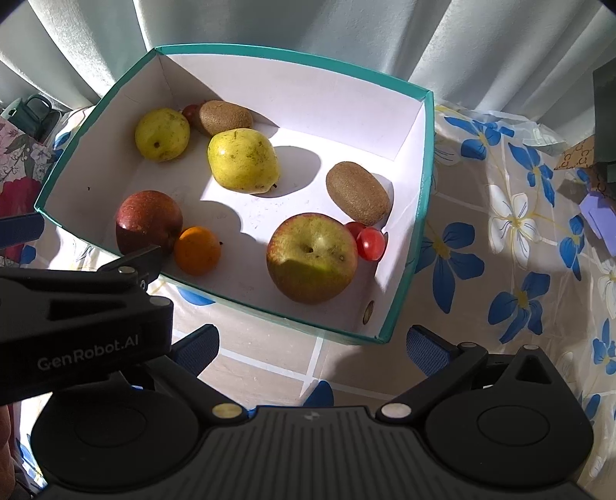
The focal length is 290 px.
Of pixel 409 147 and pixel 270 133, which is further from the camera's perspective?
pixel 270 133

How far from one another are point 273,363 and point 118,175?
0.26 m

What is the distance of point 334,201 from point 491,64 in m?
0.29

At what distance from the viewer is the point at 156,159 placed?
26.0cm

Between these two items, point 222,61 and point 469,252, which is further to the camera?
point 469,252

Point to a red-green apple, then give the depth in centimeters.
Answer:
(312, 256), 20.4 centimeters

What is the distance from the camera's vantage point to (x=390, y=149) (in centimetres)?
28.0

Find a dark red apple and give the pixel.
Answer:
[148, 221]

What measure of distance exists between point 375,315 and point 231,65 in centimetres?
26.0

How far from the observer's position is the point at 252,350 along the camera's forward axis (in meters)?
0.24

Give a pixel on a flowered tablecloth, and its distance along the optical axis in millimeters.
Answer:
(501, 231), 281 millimeters

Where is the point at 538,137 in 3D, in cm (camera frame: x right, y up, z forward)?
(36.1, 19.4, 31.9)

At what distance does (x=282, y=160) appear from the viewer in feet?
0.95

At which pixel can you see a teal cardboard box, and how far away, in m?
(424, 162), 0.184 m

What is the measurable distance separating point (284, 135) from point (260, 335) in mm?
212

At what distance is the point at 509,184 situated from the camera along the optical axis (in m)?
0.30

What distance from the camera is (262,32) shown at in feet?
0.85

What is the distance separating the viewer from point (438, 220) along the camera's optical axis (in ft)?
0.92

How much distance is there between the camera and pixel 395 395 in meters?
0.23

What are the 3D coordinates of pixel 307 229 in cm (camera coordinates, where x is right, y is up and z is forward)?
(-0.3, 2.2, 21.0)

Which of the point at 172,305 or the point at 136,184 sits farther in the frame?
the point at 136,184
